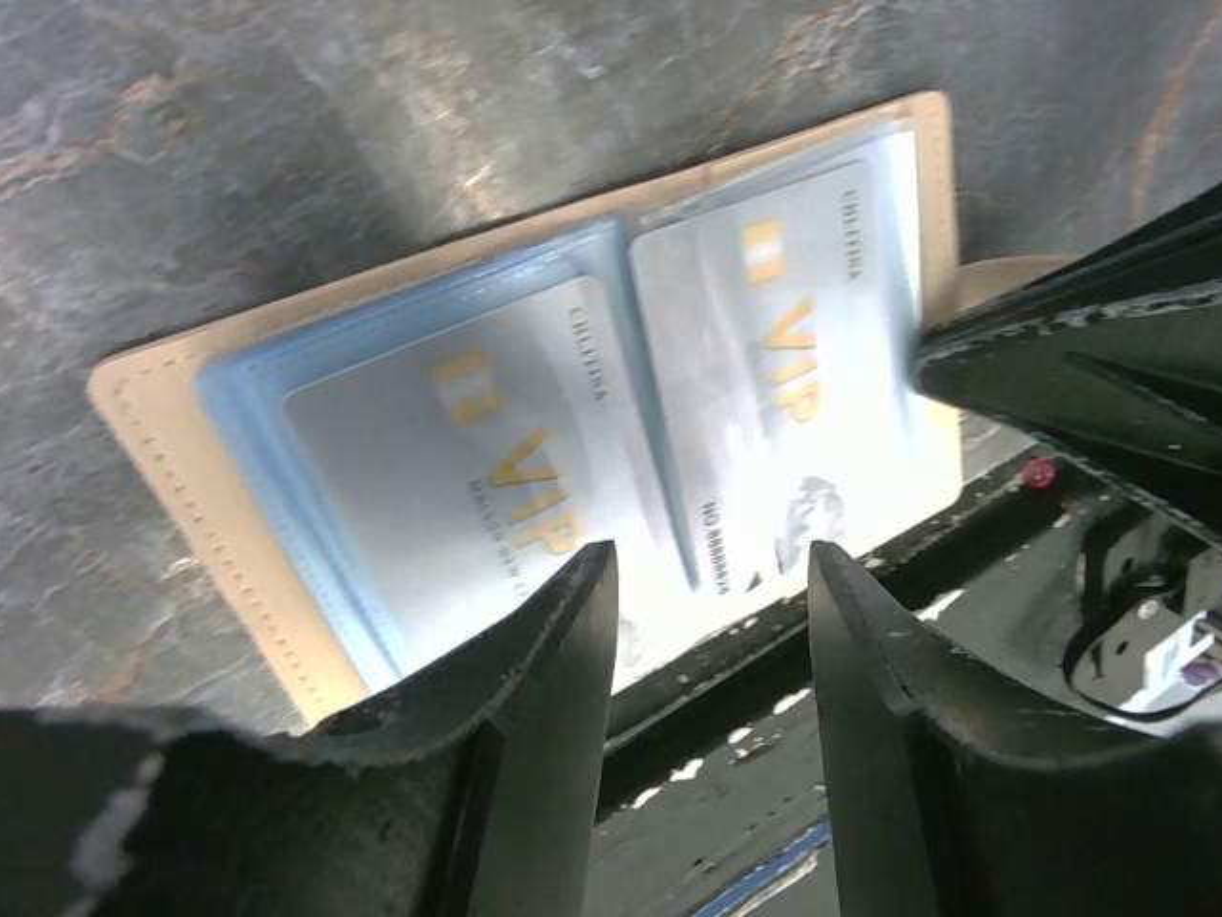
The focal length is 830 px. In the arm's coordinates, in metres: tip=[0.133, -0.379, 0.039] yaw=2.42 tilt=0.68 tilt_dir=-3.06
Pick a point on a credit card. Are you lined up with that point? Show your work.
Credit card: at (470, 438)
Where the gripper would land if it went straight down: (646, 503)
Error right in the image ≈ -0.034 m
Error up in the image ≈ 0.021 m
Image right, in the arm's axes = (cos(yaw), sin(yaw)) = (cos(2.42), sin(2.42)) = (-0.751, 0.661)
Image up, in the arm's axes = (-sin(yaw), cos(yaw)) = (-0.661, -0.751)
Move = error right × image right + error up × image up = -0.034 × (-0.751, 0.661) + 0.021 × (-0.661, -0.751) = (0.012, -0.038) m
Target = tip + move = (0.133, -0.379) + (0.012, -0.038) = (0.145, -0.417) m
Length of the move = √(0.012² + (-0.038)²) = 0.040 m
Lined up (within 0.02 m)? 0.040 ≥ 0.02, so no
